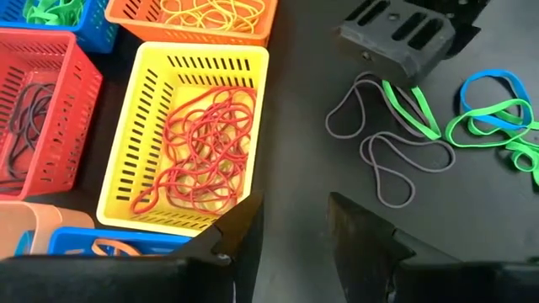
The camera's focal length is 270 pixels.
Prompt: camera image wise should i go up or down to be aiming at the blue basket at (94, 30)
A. down
B. up
Response: B

Prompt: In the end effector's frame, what displacement reaches the red basket at (44, 58)?
A. 24.5 cm right, 5.3 cm up, 19.7 cm forward
B. 24.5 cm left, 5.3 cm up, 19.7 cm forward
C. 24.5 cm right, 5.3 cm down, 19.7 cm forward
D. 24.5 cm left, 5.3 cm down, 19.7 cm forward
Response: B

Prompt: What's the move from fingertips to the orange basket at (145, 26), per gripper axis?
A. 12.3 cm left, 8.0 cm down, 16.7 cm forward
B. 12.3 cm right, 8.0 cm down, 16.7 cm forward
C. 12.3 cm left, 8.0 cm up, 16.7 cm forward
D. 12.3 cm right, 8.0 cm up, 16.7 cm forward
Response: C

Prompt: how do i move the hand so it points straight at the yellow basket at (178, 68), left/right and up/down
A. 9.8 cm left, 4.4 cm down
B. 9.8 cm right, 4.4 cm down
C. 9.8 cm right, 4.4 cm up
D. 9.8 cm left, 4.4 cm up
Response: D

Prompt: What's the approach distance from the fingertips to the yellow basket at (178, 68)?
A. 10.9 cm
B. 16.9 cm
Response: B

Prompt: How much more forward travel do the fingers need to be level with the blue basket at (94, 30)?
A. 5.7 cm
B. 10.4 cm
C. 19.0 cm
D. 3.1 cm
Response: C

